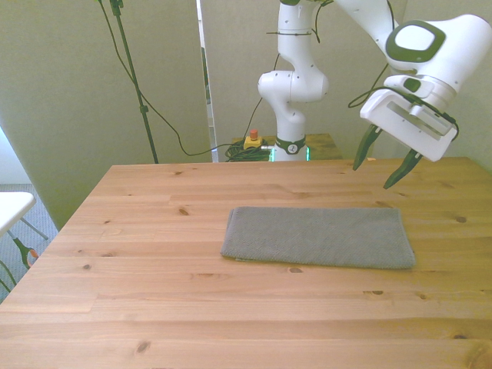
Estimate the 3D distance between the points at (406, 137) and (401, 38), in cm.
19.8
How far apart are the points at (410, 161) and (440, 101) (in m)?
0.13
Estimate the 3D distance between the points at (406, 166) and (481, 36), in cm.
26.5
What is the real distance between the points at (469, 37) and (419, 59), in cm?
8.3
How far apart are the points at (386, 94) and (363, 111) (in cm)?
5.2
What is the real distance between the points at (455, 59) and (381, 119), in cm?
16.1
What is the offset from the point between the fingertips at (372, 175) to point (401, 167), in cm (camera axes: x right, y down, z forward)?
5.7, -1.6, -1.3
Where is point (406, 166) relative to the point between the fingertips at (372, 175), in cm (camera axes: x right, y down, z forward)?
6.6, -1.9, -1.5
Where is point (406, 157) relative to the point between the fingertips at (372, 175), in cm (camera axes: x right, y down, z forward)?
6.9, -4.0, -1.0
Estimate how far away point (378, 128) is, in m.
0.62
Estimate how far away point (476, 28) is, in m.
0.55
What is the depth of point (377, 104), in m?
0.60
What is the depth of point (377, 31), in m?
0.75
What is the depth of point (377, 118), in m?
0.61
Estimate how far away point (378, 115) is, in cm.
61.0
